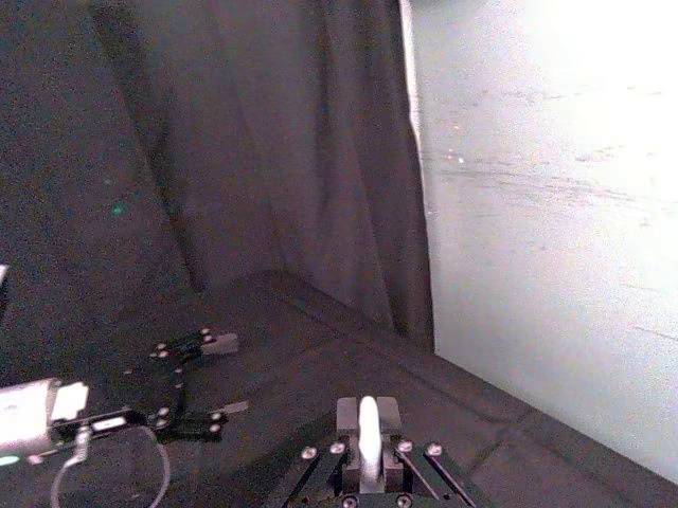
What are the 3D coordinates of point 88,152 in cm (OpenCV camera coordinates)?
(-40.2, -16.4, 66.6)

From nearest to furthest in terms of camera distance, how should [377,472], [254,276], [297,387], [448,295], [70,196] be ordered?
[377,472]
[297,387]
[70,196]
[254,276]
[448,295]

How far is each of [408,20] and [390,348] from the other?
23.38 inches

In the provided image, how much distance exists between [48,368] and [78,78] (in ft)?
1.493

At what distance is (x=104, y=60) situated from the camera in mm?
640

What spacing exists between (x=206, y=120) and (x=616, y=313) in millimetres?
747

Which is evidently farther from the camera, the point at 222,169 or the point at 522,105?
the point at 222,169

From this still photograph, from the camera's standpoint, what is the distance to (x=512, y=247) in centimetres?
74.4

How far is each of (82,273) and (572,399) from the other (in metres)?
0.893

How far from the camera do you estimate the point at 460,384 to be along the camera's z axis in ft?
1.555

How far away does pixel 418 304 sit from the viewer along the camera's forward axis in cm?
93.2

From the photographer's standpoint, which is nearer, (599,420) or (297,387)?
(297,387)

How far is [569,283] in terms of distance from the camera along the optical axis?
67.7 centimetres

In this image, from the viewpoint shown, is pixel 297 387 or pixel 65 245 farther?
pixel 65 245

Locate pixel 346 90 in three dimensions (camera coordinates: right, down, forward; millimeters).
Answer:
(16, -311, 788)

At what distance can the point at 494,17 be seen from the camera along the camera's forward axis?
63.6 centimetres

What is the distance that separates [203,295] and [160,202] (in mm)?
192

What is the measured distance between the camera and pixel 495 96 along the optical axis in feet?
2.223

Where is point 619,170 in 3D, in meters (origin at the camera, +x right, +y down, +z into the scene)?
(0.385, -0.115, 0.567)

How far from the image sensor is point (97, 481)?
41.8 centimetres

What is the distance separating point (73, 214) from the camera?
2.237 ft

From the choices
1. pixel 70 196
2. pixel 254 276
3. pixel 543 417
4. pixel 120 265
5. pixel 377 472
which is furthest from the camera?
pixel 254 276

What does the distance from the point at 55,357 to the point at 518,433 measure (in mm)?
702
